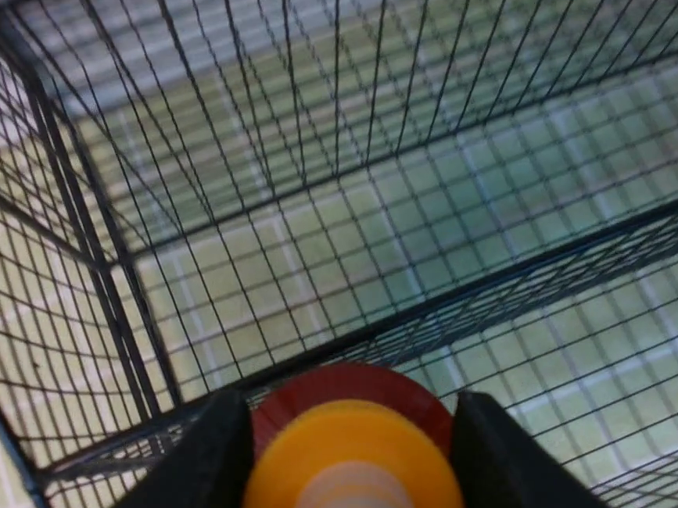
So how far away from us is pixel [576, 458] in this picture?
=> 28.8 cm
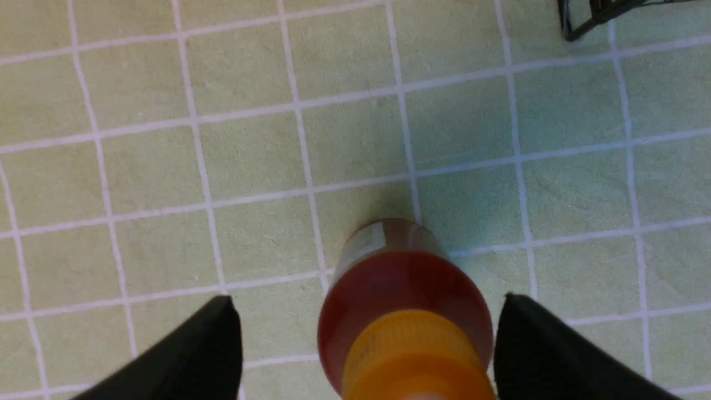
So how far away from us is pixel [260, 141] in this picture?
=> 23.2 cm
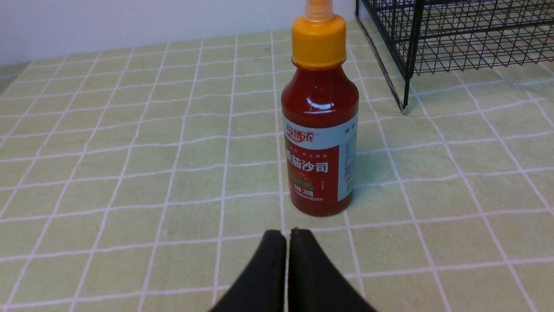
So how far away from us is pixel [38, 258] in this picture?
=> 29.3 cm
